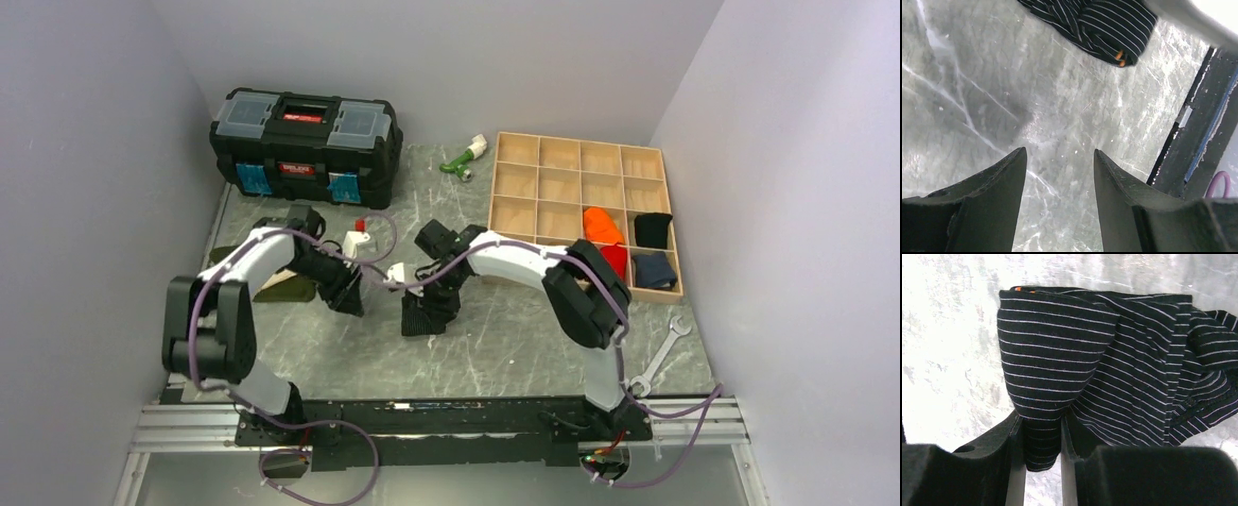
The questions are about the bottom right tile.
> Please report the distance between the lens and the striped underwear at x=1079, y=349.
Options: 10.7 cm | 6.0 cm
10.7 cm
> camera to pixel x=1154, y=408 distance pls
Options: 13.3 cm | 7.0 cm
13.3 cm
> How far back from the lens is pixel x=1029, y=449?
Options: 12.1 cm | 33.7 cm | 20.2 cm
12.1 cm
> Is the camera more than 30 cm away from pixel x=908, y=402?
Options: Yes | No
No
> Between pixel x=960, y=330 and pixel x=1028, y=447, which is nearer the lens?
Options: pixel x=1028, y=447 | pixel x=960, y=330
pixel x=1028, y=447
